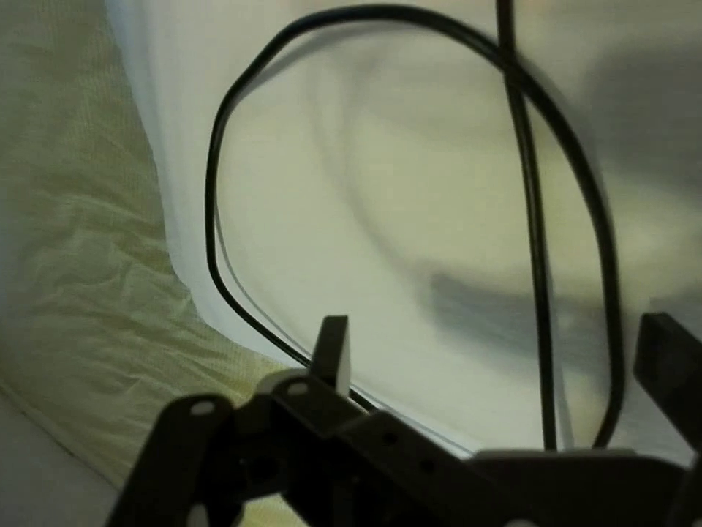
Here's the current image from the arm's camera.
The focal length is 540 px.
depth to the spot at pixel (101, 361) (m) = 0.924
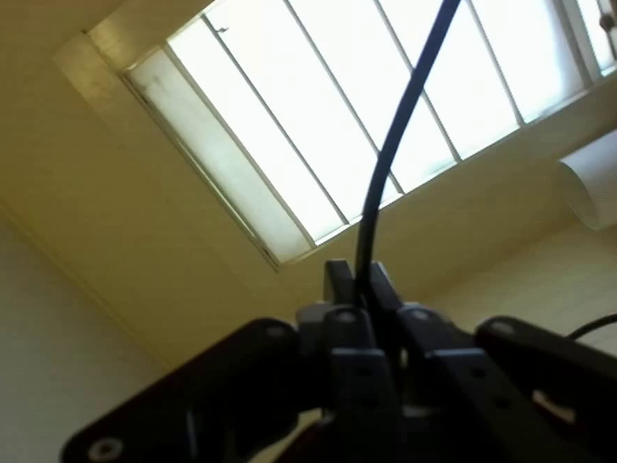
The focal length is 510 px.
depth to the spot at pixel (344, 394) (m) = 0.092
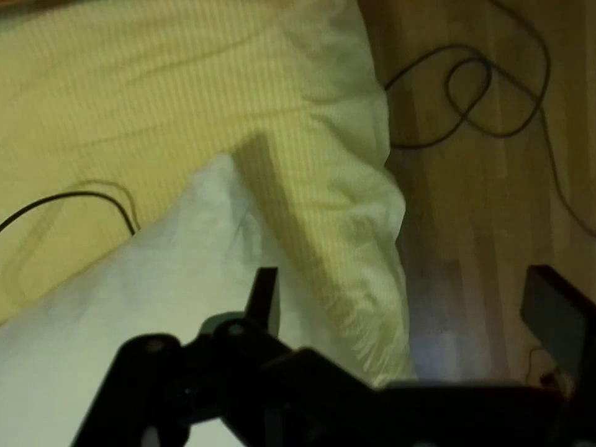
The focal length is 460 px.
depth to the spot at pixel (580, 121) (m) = 1.196
